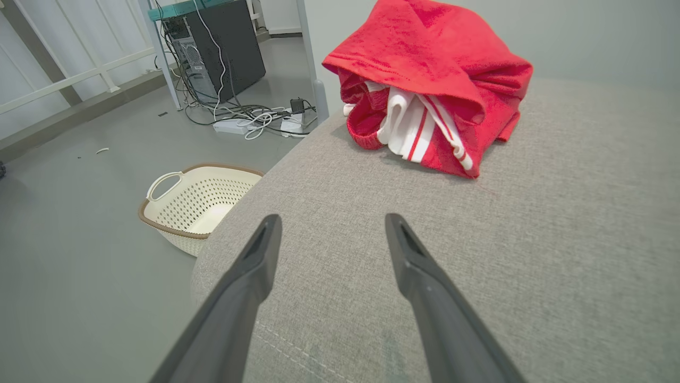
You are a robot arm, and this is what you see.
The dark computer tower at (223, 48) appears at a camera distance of 151 cm.
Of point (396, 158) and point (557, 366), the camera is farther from point (396, 158).
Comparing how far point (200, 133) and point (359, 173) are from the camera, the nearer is point (359, 173).
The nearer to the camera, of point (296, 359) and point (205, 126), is point (296, 359).
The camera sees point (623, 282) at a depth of 14 cm.
